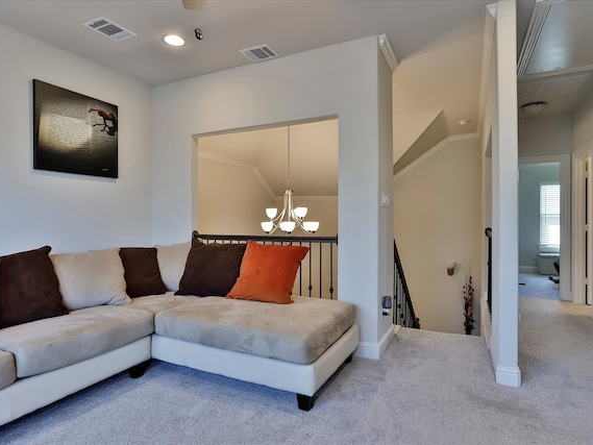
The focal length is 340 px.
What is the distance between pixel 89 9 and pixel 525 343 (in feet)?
14.6

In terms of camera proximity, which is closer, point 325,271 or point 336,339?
point 336,339

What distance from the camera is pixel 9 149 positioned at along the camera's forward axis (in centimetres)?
277

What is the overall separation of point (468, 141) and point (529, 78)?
2.01m

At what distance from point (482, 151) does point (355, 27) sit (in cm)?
342

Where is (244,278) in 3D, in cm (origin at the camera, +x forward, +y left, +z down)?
(279, 42, 46)

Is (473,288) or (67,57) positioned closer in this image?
(67,57)

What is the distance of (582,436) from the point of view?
5.49 ft

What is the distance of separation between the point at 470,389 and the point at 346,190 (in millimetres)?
1670

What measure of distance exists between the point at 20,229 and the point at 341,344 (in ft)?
8.76

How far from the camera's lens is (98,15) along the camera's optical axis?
2563mm

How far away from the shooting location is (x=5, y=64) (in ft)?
8.97

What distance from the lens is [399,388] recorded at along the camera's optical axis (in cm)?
220

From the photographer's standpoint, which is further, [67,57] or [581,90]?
[581,90]

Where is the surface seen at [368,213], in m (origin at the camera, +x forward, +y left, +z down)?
(2.76, -0.59, -0.08)

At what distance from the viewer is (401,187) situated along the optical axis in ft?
19.6

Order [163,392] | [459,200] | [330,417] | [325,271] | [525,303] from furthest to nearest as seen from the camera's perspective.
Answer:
[325,271] → [459,200] → [525,303] → [163,392] → [330,417]

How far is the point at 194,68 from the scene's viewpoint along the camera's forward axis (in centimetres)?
341

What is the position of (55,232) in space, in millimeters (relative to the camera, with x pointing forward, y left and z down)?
(3064, 2090, 90)

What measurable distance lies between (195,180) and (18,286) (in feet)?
6.01

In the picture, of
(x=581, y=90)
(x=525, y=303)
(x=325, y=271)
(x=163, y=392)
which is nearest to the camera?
(x=163, y=392)

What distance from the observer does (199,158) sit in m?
4.86

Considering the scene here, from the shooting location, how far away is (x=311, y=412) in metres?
1.95
